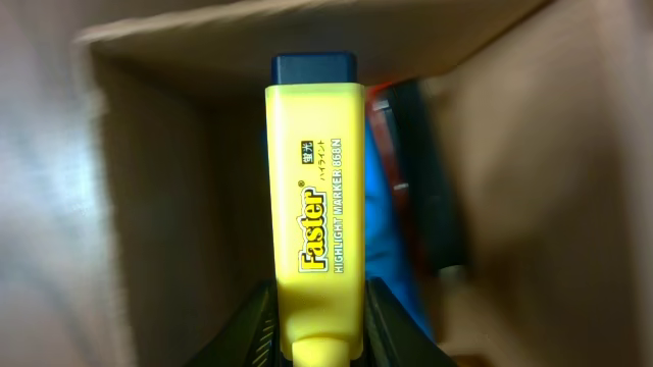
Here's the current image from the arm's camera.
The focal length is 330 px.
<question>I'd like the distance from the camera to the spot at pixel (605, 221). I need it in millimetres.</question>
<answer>It's about 99 millimetres away.</answer>
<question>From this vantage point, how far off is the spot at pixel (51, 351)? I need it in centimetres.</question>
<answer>Looks like 18.9 centimetres.</answer>
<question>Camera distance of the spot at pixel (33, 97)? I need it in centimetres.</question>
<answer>Somewhere near 18.1 centimetres.</answer>
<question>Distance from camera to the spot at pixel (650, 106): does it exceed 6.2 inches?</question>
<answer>Nope.</answer>
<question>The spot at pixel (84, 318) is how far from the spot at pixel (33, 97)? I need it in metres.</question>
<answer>0.127 metres</answer>
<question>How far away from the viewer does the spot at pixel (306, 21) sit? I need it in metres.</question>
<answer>It's about 0.090 metres away.</answer>
